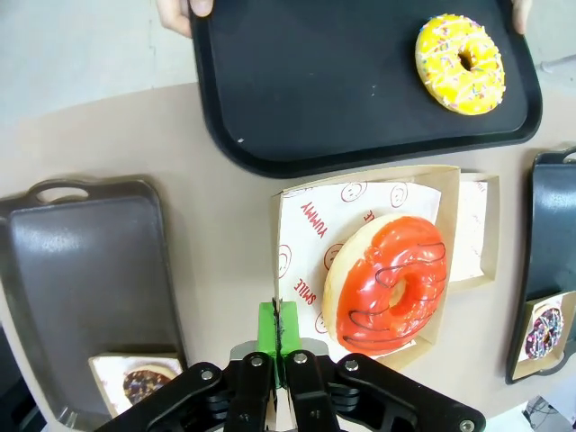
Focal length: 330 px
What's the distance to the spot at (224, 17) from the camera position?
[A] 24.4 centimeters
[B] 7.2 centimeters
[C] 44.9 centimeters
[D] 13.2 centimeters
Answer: A
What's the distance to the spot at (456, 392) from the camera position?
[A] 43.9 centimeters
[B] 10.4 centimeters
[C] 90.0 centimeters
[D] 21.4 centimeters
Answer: A
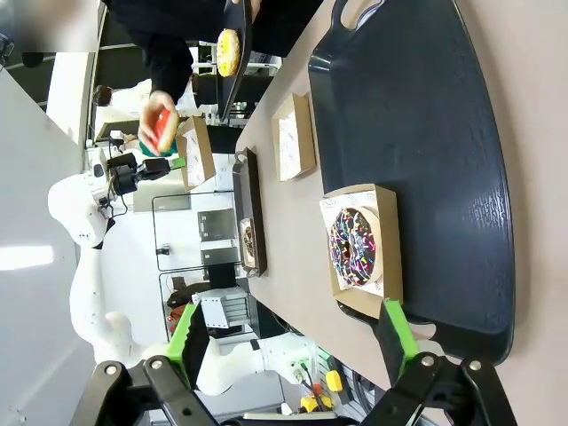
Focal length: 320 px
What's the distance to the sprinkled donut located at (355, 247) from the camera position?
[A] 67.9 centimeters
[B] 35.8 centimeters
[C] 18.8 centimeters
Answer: B
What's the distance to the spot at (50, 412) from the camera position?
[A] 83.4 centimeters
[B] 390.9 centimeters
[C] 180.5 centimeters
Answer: C
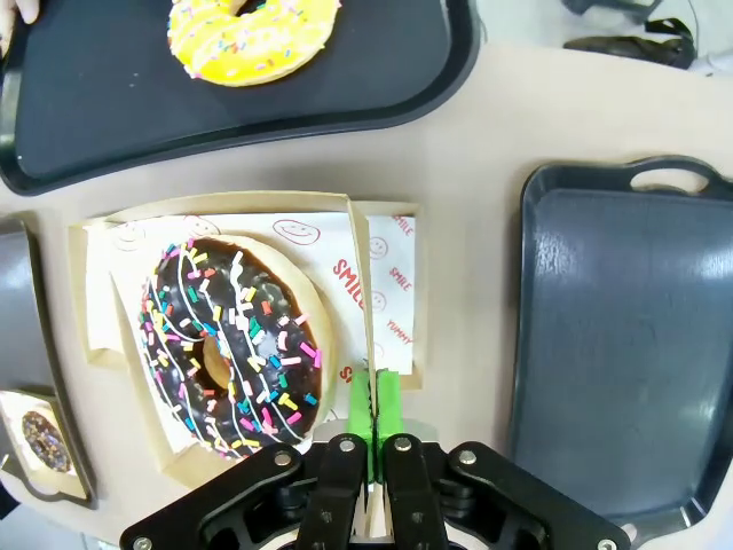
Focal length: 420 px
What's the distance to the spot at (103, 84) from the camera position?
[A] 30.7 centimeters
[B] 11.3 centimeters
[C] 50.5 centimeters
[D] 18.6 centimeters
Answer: A
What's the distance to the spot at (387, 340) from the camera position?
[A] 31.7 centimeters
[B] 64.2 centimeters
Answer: A
